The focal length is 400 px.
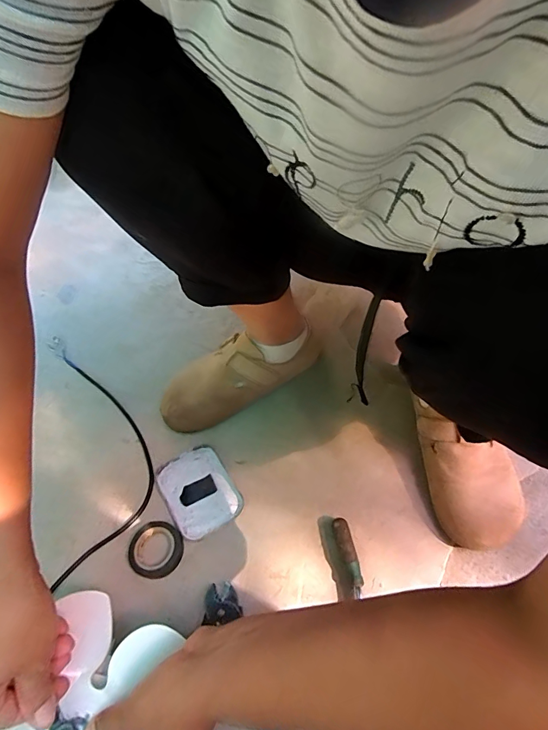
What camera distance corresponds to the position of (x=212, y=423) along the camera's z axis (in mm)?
537

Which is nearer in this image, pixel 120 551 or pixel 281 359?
pixel 120 551

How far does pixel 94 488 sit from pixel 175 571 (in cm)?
15.0

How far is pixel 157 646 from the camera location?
33.2cm

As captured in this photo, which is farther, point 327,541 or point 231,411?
point 231,411

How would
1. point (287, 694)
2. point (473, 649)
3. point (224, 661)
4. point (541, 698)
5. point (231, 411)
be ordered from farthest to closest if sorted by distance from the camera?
point (231, 411), point (224, 661), point (287, 694), point (473, 649), point (541, 698)

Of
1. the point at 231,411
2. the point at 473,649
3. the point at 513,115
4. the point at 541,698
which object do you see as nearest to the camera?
the point at 513,115

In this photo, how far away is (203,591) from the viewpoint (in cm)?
42.6

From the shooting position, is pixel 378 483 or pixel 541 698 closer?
pixel 541 698

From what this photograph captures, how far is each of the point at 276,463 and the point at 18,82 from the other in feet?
1.431

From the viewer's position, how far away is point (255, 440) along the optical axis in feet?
1.762

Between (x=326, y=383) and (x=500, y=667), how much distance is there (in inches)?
17.65

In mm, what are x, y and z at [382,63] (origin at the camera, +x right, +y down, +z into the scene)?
(34, -94, 125)

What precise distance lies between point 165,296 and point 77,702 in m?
0.558

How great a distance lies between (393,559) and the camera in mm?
442

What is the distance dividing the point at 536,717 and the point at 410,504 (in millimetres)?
330

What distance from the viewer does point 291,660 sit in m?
0.228

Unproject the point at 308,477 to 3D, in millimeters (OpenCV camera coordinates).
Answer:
(44, 140, 503)

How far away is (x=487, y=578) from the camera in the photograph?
435mm

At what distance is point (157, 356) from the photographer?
2.101 ft

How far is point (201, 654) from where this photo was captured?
0.898 feet

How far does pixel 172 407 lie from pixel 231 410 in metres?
0.078

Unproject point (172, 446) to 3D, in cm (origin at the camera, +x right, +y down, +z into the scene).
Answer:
(-13.2, 10.6, 52.8)
